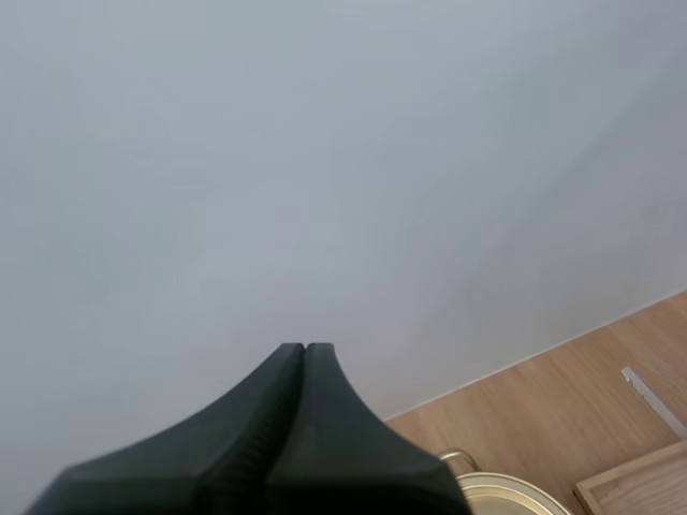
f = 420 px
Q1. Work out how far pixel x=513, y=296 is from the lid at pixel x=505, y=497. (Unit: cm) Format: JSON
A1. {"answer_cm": 19.2}

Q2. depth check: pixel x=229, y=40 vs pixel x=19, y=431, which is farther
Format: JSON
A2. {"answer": "pixel x=19, y=431"}

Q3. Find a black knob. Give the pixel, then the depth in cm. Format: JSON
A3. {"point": null, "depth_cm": null}

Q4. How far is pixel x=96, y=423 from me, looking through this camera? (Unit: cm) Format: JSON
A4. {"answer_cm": 38.4}

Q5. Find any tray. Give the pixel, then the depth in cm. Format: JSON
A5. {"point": [633, 486], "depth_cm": 40.8}

